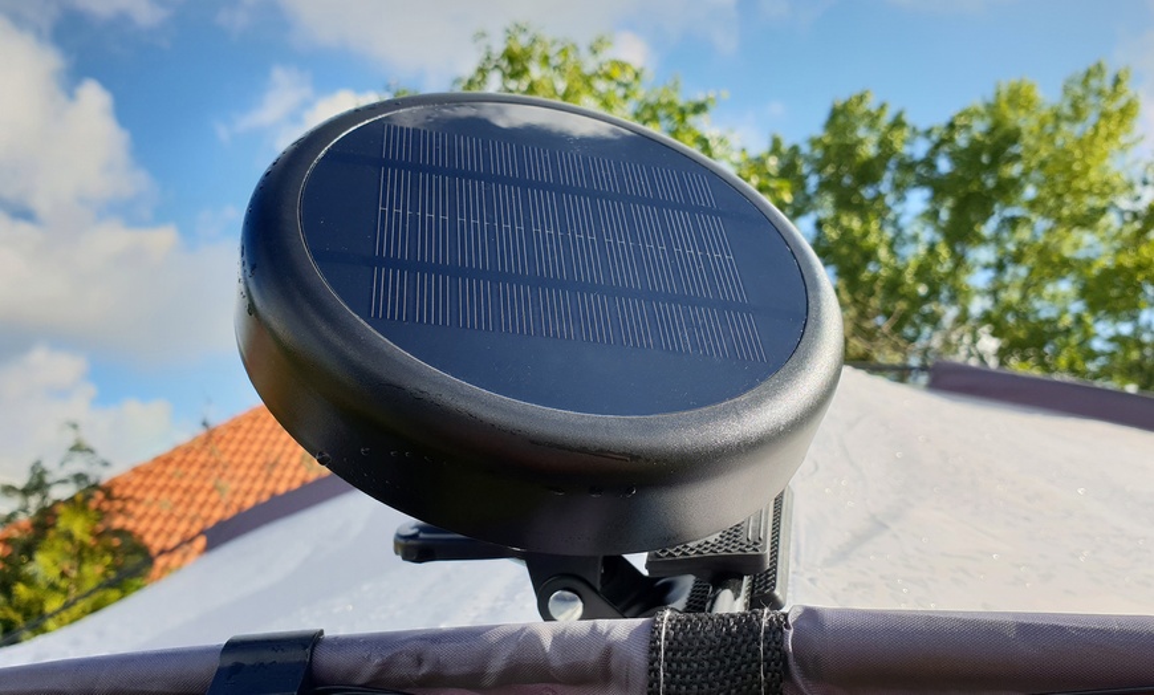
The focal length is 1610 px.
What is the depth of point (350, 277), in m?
0.335
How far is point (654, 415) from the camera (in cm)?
32.3
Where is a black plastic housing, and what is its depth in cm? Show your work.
Location: (544, 381)
Opposite edges: (242, 248), (825, 407)
Span in the image = √((825 - 242)² + (407 - 248)²) = 604 px
Real span ≈ 12.5 cm
Distance = focal length × real span / span in the image = 1610 × 12.5 / 604 = 33.3 cm
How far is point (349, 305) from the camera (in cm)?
32.7
